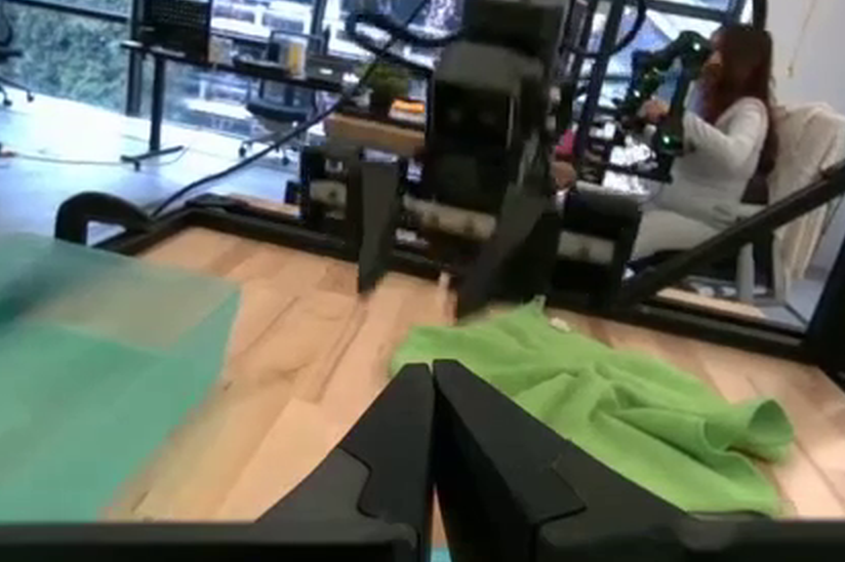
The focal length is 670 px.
In gripper coordinates, the offset from the fingertips to the lime green towel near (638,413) is 18.1 cm to the right, 19.4 cm down and 30.7 cm forward.
